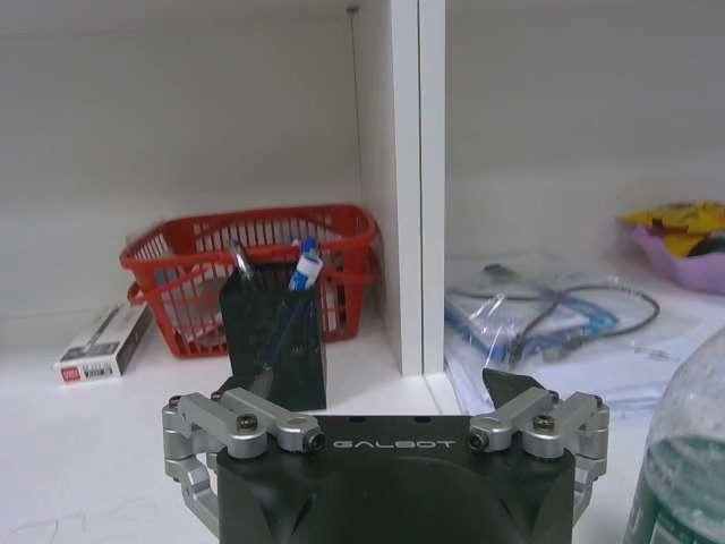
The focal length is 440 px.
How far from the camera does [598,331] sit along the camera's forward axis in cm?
42.0

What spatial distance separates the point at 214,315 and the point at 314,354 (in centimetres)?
13.4

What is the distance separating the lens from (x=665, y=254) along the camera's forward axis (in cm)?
53.3

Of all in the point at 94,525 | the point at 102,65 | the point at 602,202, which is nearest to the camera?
the point at 94,525

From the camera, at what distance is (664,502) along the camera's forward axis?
173 millimetres

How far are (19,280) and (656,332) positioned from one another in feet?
2.42

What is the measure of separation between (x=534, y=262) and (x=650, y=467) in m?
0.44

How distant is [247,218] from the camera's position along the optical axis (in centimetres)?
56.4

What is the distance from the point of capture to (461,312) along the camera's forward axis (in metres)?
0.42

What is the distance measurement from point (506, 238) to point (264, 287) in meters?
0.39

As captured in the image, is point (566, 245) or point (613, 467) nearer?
point (613, 467)

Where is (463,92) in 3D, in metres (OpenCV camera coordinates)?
(0.134, -0.229, 0.552)

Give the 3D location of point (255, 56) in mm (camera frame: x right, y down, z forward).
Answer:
(-117, -253, 508)

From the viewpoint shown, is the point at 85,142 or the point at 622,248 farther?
the point at 622,248

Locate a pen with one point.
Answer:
(297, 275)

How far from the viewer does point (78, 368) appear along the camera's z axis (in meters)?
0.42

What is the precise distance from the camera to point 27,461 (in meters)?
0.33

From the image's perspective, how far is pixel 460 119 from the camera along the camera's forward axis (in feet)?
1.85
